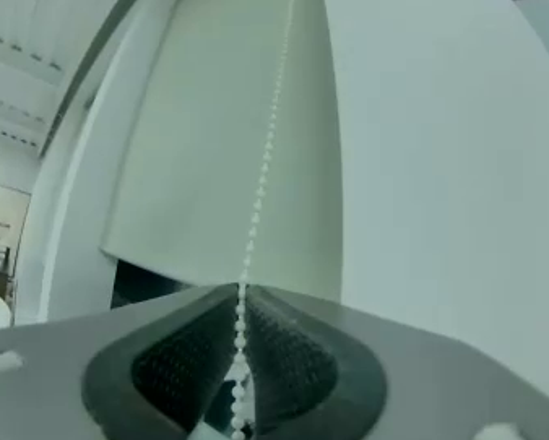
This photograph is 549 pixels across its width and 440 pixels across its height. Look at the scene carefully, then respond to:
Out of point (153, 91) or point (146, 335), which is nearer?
point (146, 335)

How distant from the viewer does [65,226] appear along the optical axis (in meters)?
0.538

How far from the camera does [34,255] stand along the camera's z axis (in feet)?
4.780

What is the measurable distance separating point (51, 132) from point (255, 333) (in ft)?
13.463

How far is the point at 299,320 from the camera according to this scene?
0.266 ft

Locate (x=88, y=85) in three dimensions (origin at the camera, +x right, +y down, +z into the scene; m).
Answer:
(-1.547, -1.063, 1.484)

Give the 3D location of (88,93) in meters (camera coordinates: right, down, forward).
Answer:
(-1.619, -1.043, 1.578)

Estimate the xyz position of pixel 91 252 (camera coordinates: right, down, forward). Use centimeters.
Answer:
(-51.0, 11.2, 59.4)

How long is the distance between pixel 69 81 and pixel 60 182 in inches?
36.56

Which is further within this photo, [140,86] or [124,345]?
[140,86]

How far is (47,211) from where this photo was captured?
1.520 m

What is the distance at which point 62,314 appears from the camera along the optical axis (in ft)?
1.719

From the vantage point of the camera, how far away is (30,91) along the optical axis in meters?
1.785

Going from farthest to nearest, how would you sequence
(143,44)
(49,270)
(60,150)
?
(60,150) → (143,44) → (49,270)

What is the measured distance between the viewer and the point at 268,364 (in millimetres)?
93

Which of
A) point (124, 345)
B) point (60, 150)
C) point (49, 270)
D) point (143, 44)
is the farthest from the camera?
point (60, 150)

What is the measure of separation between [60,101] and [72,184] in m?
2.322

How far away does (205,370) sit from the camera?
0.290 ft

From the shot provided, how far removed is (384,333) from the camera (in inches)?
2.88

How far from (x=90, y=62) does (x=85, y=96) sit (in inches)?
14.89

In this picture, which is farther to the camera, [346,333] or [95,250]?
[95,250]

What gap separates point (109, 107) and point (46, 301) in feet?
1.993

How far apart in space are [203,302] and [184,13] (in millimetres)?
1025
